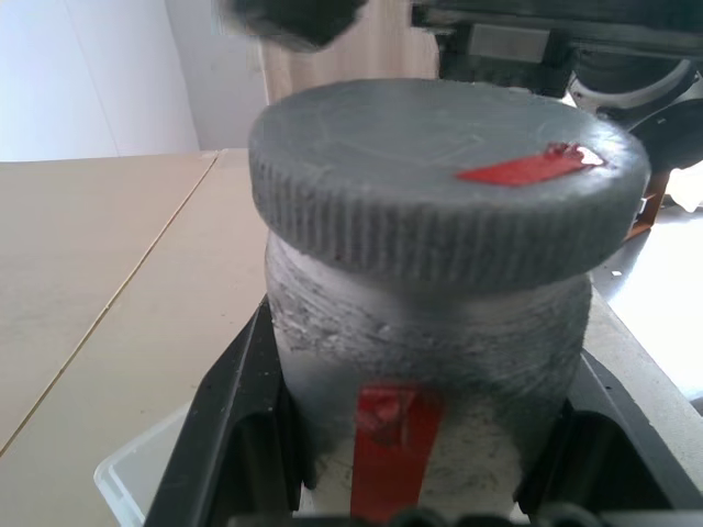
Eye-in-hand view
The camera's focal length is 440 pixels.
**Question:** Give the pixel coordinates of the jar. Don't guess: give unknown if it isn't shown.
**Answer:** 423,363

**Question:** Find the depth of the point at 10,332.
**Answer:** approximately 13.2 inches

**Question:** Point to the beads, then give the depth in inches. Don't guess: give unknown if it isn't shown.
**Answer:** unknown

